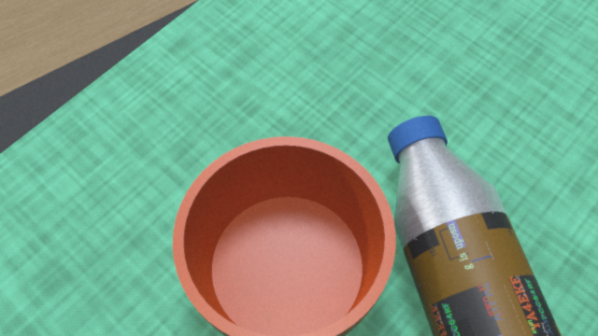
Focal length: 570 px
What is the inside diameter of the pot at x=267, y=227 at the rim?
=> About 9.2 cm.
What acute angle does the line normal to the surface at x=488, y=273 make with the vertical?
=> About 4 deg.
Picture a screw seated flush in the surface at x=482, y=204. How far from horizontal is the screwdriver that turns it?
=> About 70 deg.
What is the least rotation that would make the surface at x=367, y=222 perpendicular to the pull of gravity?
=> About 84 deg.
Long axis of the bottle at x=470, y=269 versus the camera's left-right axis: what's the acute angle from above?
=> About 76 deg.
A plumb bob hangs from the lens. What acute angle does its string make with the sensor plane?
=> About 63 deg.
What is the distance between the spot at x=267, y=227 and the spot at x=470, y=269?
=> About 11.3 cm.
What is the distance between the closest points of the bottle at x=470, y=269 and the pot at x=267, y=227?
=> About 0.8 cm.
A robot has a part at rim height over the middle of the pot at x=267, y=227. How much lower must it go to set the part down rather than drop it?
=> About 5.1 cm.
